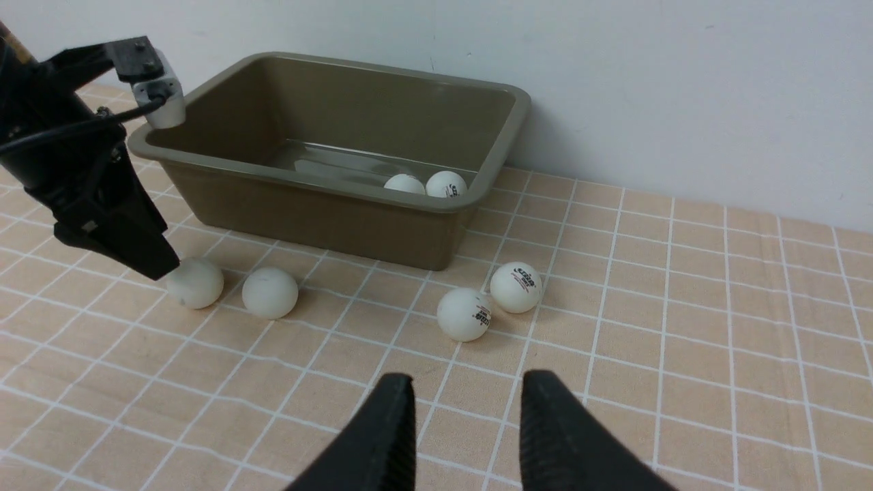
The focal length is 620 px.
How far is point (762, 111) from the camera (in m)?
0.553
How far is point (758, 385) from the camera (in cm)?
43.5
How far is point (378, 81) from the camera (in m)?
0.635
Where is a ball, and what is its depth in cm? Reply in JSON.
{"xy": [271, 292], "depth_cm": 46.1}
